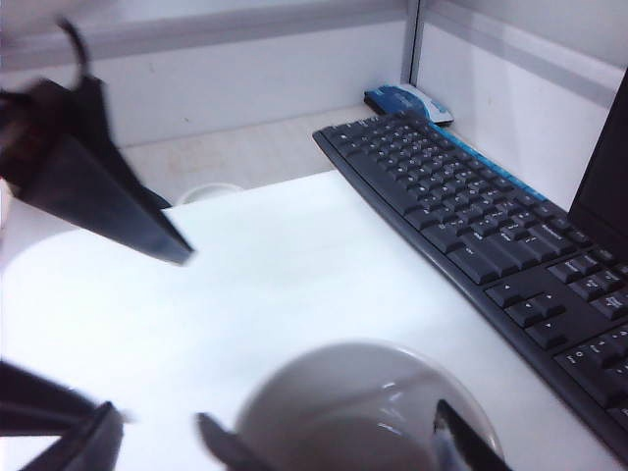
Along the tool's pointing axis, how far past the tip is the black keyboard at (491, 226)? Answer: 0.265 m from the fingertips.
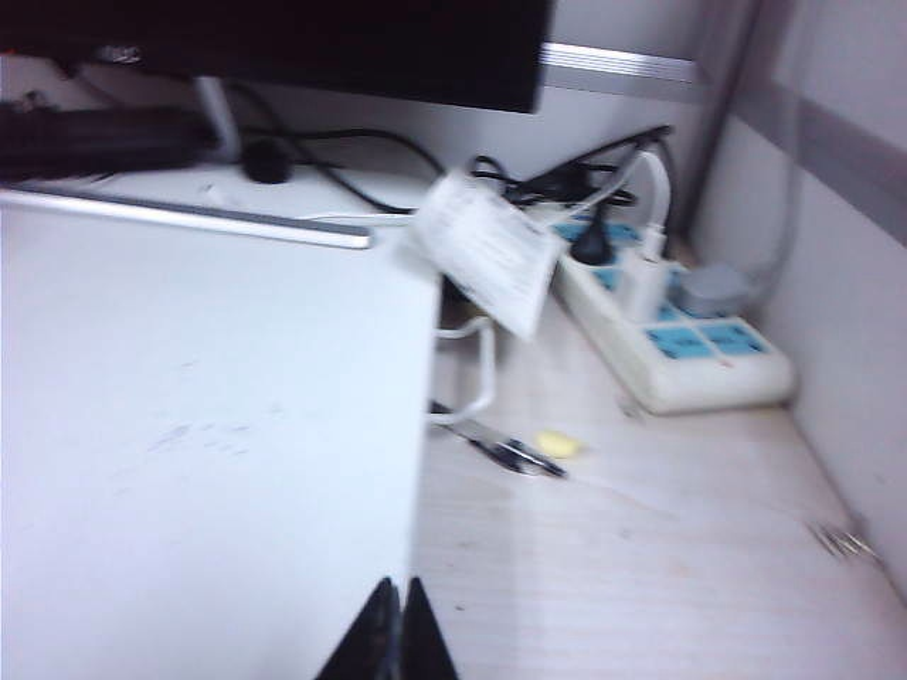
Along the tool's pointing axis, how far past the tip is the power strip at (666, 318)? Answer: 0.318 m from the fingertips.
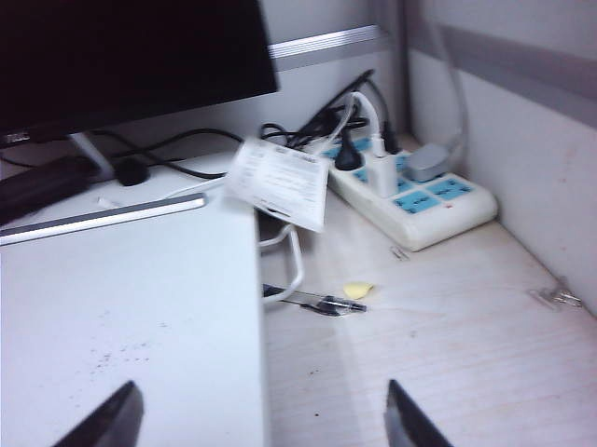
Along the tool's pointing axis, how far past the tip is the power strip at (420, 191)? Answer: 0.321 m from the fingertips.
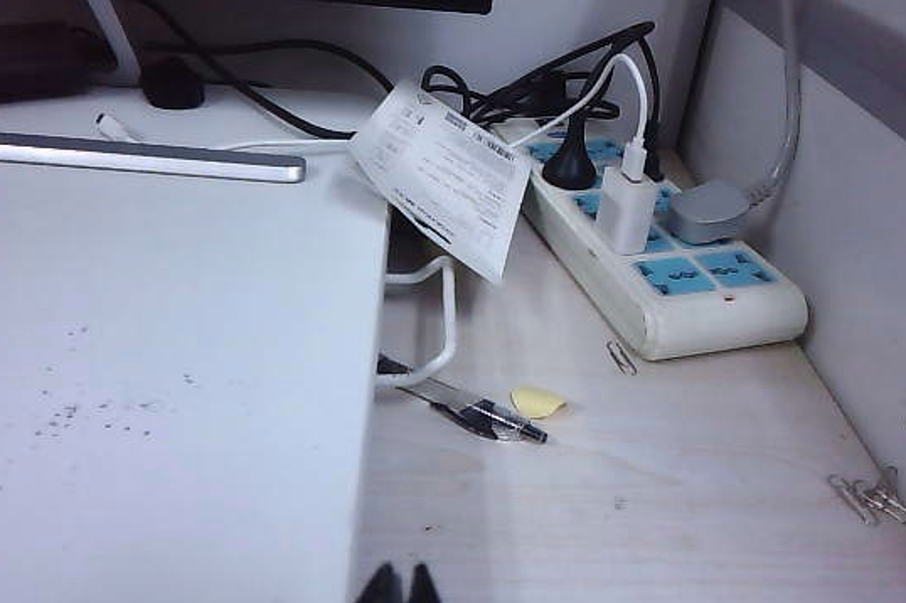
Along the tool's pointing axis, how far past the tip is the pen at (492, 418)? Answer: 0.210 m from the fingertips.
